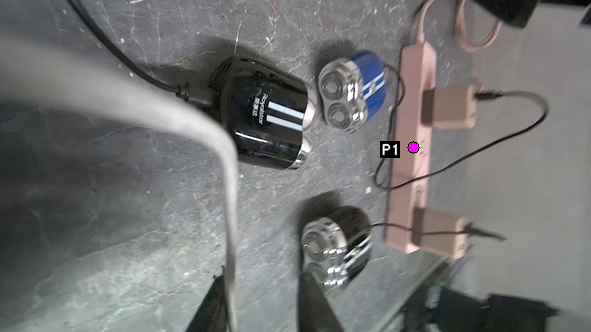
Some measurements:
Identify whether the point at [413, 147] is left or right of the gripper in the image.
right
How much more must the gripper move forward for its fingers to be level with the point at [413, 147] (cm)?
about 20.3 centimetres
